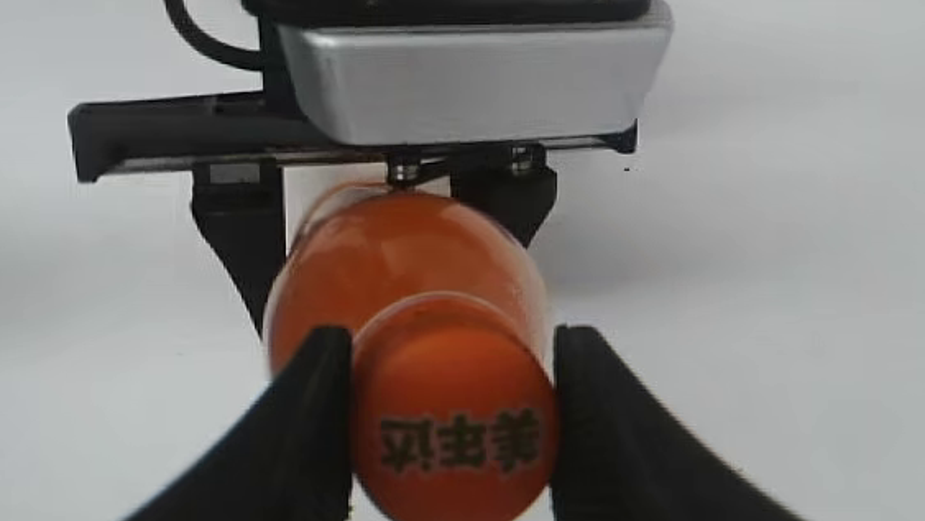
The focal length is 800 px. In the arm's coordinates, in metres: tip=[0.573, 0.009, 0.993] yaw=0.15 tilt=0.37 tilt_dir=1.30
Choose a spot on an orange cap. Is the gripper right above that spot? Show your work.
Orange cap: at (452, 438)
Where the gripper would land: (456, 390)
Offset right in the image ≈ -0.003 m
Offset up in the image ≈ -0.002 m
Image right, in the arm's axes = (cos(yaw), sin(yaw)) = (cos(0.15), sin(0.15)) = (0.989, 0.149)
Image up, in the arm's axes = (-sin(yaw), cos(yaw)) = (-0.149, 0.989)
Move = offset right × image right + offset up × image up = -0.003 × (0.989, 0.149) + (-0.002) × (-0.149, 0.989) = (-0.003, -0.002) m
Goal = tip + move = (0.573, 0.009) + (-0.003, -0.002) = (0.570, 0.007) m
Length of the move = √((-0.003)² + (-0.002)²) = 0.004 m
Lined up (within 0.02 m)? 0.004 < 0.02, so yes
